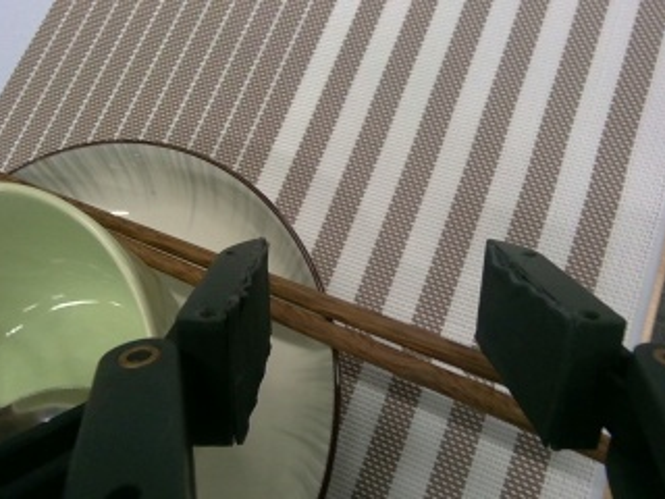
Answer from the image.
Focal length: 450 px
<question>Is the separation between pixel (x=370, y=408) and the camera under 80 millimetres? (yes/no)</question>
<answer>no</answer>
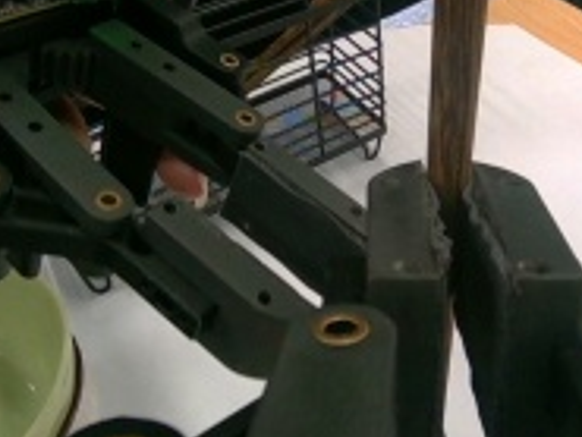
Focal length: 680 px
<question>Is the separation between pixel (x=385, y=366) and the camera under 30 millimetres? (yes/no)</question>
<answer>no</answer>
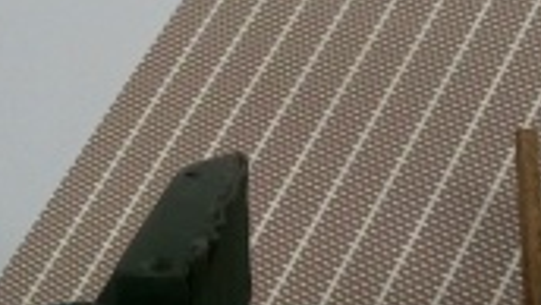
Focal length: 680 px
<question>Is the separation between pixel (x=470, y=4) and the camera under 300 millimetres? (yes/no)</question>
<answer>yes</answer>
